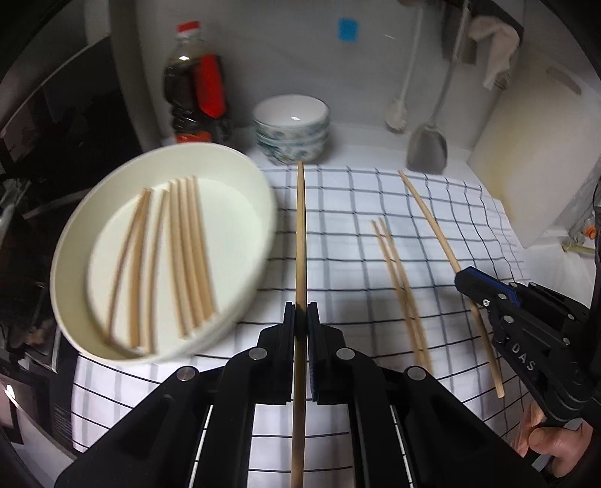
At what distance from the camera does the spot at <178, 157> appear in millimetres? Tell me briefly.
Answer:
280 millimetres from the camera.
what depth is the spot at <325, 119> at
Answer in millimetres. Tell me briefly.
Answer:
That's 302 millimetres.
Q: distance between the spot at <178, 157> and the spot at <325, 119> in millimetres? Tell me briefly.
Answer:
222 millimetres
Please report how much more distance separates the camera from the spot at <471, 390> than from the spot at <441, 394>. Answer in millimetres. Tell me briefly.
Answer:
Just about 127 millimetres.
